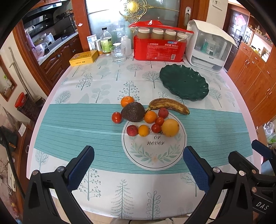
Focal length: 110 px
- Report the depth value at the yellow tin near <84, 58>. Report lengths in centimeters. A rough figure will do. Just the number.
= 52
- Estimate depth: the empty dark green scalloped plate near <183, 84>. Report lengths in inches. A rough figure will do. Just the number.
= 17
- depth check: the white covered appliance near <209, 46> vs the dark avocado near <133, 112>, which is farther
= white covered appliance
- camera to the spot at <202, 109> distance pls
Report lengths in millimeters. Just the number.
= 370
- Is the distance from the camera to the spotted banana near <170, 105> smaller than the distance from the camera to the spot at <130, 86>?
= Yes
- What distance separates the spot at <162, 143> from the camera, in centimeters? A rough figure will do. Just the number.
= 31
